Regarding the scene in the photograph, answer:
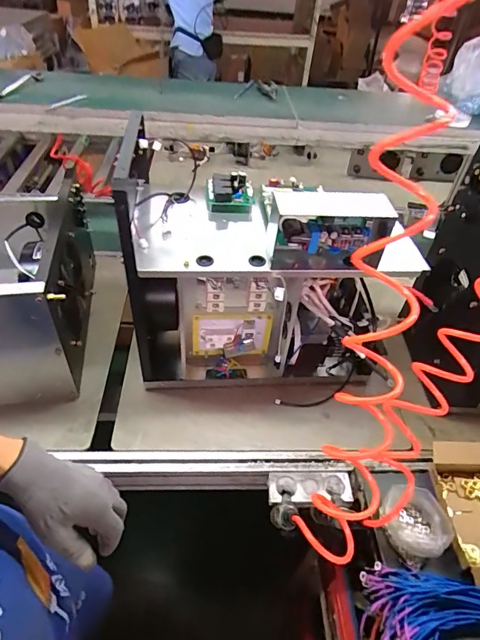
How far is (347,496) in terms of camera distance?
29.86 inches

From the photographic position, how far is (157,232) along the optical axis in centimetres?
85.9

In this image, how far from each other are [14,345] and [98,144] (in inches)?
52.00

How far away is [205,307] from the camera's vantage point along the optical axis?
32.36 inches

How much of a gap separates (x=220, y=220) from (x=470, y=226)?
48.7 cm

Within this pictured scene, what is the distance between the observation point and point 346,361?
96.2 centimetres

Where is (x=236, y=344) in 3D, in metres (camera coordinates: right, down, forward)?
(-0.007, 0.052, 0.875)

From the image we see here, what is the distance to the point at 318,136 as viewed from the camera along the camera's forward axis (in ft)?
3.253

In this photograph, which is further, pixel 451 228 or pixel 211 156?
pixel 211 156

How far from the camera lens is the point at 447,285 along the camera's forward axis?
0.853 m

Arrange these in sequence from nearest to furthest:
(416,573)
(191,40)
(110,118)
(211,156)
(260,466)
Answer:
(416,573), (260,466), (110,118), (211,156), (191,40)

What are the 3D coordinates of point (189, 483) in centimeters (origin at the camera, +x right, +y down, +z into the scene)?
(-9.8, 31.9, 80.5)

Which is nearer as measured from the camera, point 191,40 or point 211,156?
point 211,156

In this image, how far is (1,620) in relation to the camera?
1.228 feet

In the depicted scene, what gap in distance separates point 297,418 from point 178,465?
26.6 centimetres

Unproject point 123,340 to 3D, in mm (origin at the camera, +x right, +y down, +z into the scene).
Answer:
(-312, 56, 1109)

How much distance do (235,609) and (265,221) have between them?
1.132m

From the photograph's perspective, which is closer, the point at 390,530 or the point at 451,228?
the point at 390,530

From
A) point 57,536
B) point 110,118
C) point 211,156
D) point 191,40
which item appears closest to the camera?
point 57,536

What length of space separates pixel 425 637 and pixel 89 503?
519 mm

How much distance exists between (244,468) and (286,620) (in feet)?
2.327

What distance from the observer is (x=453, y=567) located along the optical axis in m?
0.648

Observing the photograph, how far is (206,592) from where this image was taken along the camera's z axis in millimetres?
1262
